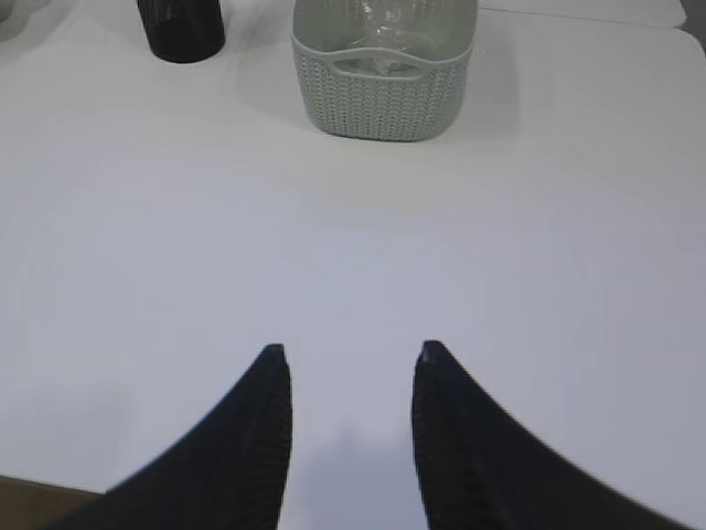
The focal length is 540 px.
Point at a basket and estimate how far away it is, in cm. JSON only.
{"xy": [380, 106], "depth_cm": 45.4}
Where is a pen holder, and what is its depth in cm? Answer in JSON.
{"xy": [179, 28], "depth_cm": 53.7}
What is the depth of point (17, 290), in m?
0.387
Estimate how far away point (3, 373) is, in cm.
34.9
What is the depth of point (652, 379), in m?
0.358
